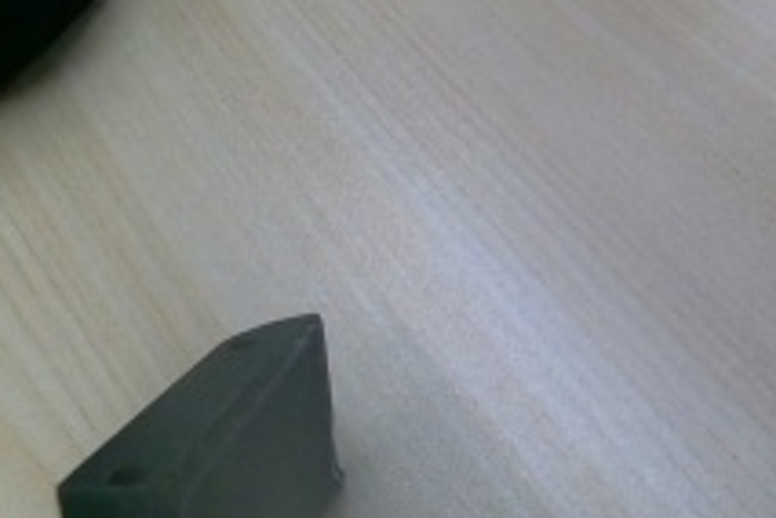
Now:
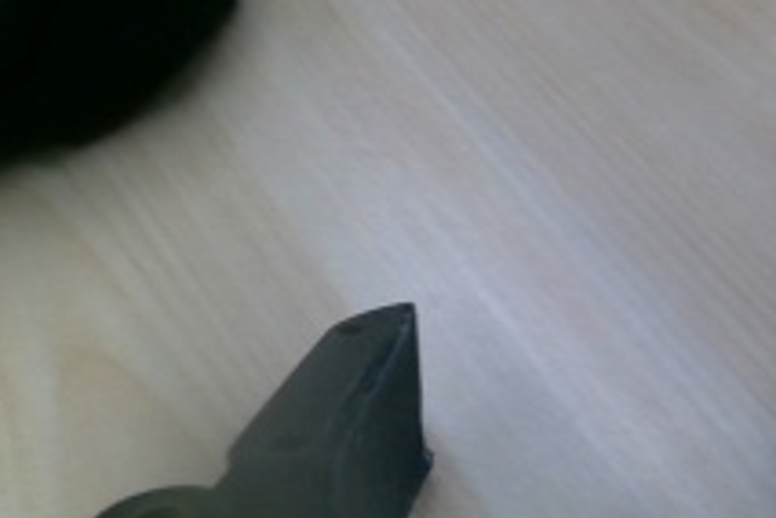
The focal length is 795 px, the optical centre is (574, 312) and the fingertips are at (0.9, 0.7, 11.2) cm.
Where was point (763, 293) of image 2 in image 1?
[668, 298]
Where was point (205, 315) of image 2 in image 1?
[66, 332]
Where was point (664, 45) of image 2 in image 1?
[571, 40]
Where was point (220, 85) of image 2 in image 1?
[93, 83]
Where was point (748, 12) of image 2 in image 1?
[659, 4]
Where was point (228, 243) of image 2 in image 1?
[95, 253]
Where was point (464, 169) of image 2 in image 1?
[355, 172]
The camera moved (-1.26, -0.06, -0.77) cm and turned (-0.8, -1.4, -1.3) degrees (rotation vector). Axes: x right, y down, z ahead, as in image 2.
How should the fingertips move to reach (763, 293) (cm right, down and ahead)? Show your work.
Same point in image 1: (668, 298)
Lens distortion: small
With the camera's turn undone = (668, 298) rotated by (0.8, 1.4, 1.3) degrees = (688, 289)
Parallax in x = 688 - 763 = -75 px
Pixels from centre = 688 - 574 = 114 px
Depth = (focal length * move right - pixels from centre * move ahead) / parallax = (795 * (-1.26) - 114 * (-0.77)) / (-75) = (-1001.7 - (-87.78)) / (-75) = -913.92 / (-75) = 12.2 cm
Right of the camera = (x - centre x) * depth / focal length = (763 - 574) * 12.2 / 795 = 2.9 cm
Down from the camera = (y - centre y) * depth / focal length = (293 - 312) * 12.2 / 795 = -0.3 cm
Offset = (right, down, depth) - fingertips = (2.9, -0.3, 12.2) - (0.9, 0.7, 11.2) = (2.0, -1.0, 1.0) cm
Would closing now pinch that exact spot? maybe
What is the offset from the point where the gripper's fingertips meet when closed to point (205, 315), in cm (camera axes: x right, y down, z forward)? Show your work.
Same point in image 1: (66, 332)
Lens distortion: small
With the camera's turn undone = (66, 332) rotated by (0.8, 1.4, 1.3) degrees = (93, 310)
Parallax in x = 93 - 205 = -112 px
Pixels from centre = 93 - 574 = -481 px
Depth = (focal length * move right - pixels from centre * move ahead) / parallax = (795 * (-1.26) - (-481) * (-0.77)) / (-112) = (-1001.7 - 370.37) / (-112) = -1372.07 / (-112) = 12.3 cm
Right of the camera = (x - centre x) * depth / focal length = (205 - 574) * 12.3 / 795 = -5.7 cm
Down from the camera = (y - centre y) * depth / focal length = (315 - 312) * 12.3 / 795 = 0.0 cm
Offset = (right, down, depth) - fingertips = (-5.7, 0.0, 12.3) - (0.9, 0.7, 11.2) = (-6.6, -0.7, 1.1) cm
Would closing now pinch that exact spot? no
